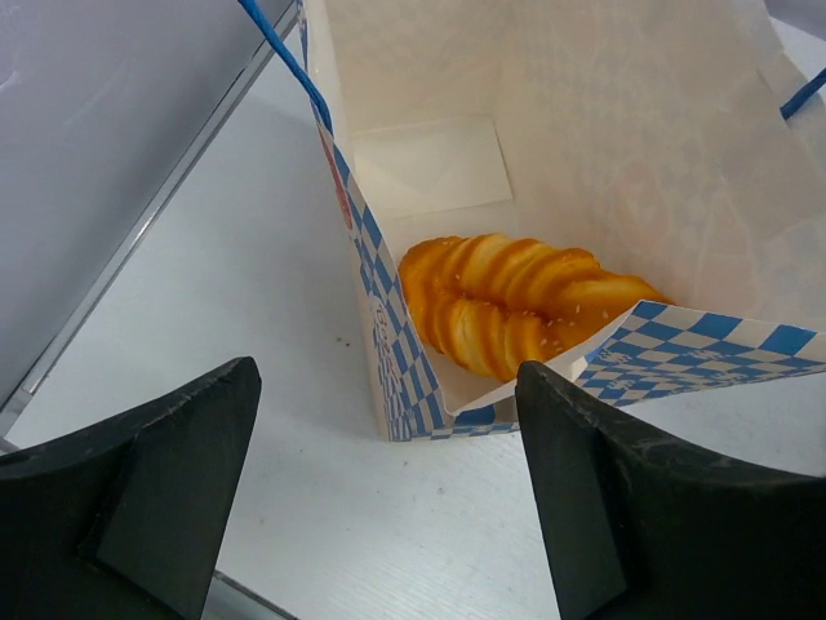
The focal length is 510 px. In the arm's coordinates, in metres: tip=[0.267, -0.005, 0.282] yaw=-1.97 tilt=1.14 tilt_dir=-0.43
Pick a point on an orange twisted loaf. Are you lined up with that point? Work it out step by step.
Orange twisted loaf: at (497, 302)
Where the gripper would land if it went straight down: (376, 419)
Gap right in the image ≈ 0.077 m
Gap up in the image ≈ 0.072 m
Image right, in the arm's axes = (cos(yaw), sin(yaw)) = (cos(-1.97), sin(-1.97)) = (-0.389, -0.921)
Image up, in the arm's axes = (-sin(yaw), cos(yaw)) = (0.921, -0.389)
Move = gap right * image right + gap up * image up = 0.077 * (-0.389, -0.921) + 0.072 * (0.921, -0.389) = (0.036, -0.099) m
Goal = tip + move = (0.267, -0.005) + (0.036, -0.099) = (0.303, -0.104) m
Length of the move = sqrt(0.036^2 + (-0.099)^2) = 0.105 m
Lined up (within 0.02 m)? 0.105 >= 0.02, so no
